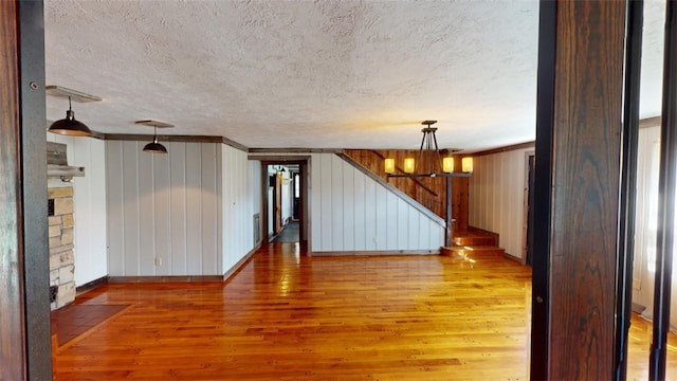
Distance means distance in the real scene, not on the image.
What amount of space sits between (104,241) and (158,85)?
3572 millimetres

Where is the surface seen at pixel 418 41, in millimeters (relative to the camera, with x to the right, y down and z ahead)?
(439, -818, 1614)

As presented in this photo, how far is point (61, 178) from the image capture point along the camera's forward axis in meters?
3.73

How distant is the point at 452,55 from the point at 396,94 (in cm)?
78

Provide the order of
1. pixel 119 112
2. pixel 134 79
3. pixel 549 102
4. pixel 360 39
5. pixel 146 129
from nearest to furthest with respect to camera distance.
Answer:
pixel 549 102 → pixel 360 39 → pixel 134 79 → pixel 119 112 → pixel 146 129

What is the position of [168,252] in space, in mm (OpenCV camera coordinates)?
(-2712, 988, 4688)

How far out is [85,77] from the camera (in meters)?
2.11

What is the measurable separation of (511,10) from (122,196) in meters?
5.36

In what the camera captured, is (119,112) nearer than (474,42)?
No

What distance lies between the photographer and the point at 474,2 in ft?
4.23

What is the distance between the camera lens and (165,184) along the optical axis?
183 inches

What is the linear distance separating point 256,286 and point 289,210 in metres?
8.36

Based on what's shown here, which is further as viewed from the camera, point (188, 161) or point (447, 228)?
point (447, 228)

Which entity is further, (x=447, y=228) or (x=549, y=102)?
(x=447, y=228)

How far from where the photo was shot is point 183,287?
446 centimetres

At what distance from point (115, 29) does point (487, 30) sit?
187 cm

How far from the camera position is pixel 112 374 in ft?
7.91

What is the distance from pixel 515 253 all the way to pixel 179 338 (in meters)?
5.89

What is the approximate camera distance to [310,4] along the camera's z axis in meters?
1.29

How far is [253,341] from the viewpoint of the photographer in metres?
2.89

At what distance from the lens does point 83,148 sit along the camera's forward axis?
4152mm

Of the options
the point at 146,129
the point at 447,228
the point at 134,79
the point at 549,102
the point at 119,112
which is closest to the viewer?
the point at 549,102

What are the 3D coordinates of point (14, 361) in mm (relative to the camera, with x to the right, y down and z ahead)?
(-671, 354, 607)
